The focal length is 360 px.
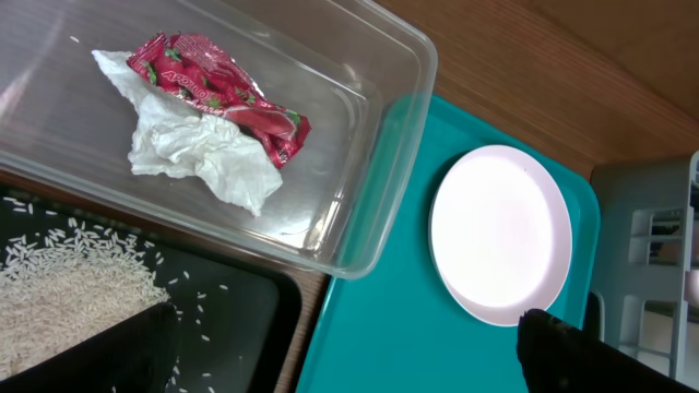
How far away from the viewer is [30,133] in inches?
10.02

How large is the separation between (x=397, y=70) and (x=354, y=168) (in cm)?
9.6

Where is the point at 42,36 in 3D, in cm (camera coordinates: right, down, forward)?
(-23.2, -12.1, 26.4)

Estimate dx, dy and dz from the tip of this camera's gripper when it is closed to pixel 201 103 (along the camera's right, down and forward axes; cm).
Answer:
(-10.6, -10.2, 15.9)

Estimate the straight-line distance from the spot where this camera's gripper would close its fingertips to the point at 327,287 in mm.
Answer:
231

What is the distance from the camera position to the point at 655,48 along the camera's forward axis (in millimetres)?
469

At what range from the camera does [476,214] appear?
1.250 feet

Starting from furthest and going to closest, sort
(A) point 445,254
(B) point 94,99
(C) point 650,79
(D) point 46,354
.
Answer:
(C) point 650,79
(A) point 445,254
(B) point 94,99
(D) point 46,354

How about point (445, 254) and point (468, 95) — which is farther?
point (468, 95)

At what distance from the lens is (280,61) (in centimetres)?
32.3

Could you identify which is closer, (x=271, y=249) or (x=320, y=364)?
(x=271, y=249)

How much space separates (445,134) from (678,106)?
0.453 metres

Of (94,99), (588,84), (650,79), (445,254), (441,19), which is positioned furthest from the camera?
(650,79)

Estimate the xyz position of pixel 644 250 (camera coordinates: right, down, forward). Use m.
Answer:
(0.321, 0.057, 0.382)

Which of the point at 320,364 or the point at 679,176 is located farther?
the point at 679,176

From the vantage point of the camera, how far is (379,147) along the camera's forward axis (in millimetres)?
326

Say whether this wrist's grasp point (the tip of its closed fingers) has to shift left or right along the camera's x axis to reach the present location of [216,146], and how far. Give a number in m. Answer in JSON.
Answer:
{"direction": "left", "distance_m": 0.100}

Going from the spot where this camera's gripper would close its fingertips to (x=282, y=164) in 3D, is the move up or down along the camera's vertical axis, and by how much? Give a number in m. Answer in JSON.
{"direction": "up", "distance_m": 0.062}

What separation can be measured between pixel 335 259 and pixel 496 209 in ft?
0.640

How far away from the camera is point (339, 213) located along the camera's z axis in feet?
1.076

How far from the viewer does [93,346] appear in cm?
6.7

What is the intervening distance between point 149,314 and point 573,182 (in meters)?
0.473

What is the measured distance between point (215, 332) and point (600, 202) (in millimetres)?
464

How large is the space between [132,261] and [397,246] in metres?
0.225

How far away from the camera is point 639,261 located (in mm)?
382

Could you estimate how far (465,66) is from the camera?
40.8 cm

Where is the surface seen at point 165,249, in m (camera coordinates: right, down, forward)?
(-0.144, 0.040, 0.274)
